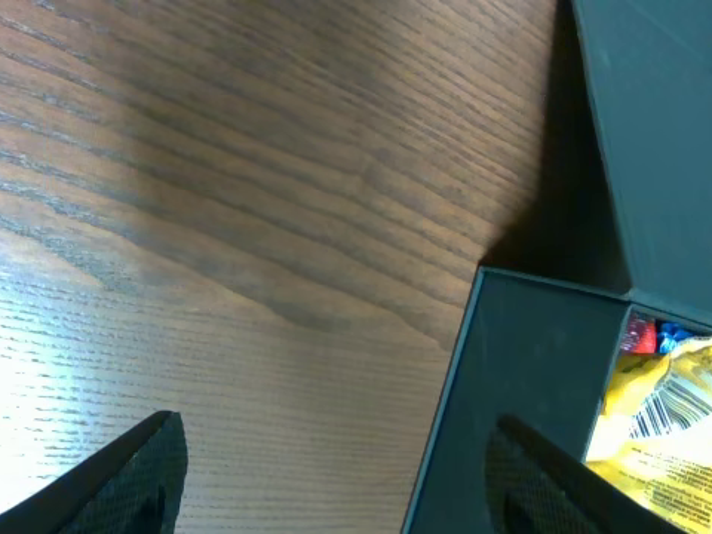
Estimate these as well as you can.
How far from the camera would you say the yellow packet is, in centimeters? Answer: 21.6
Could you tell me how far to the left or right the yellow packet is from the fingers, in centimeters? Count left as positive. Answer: -15.2
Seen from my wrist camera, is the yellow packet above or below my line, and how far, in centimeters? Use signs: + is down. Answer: +10.2
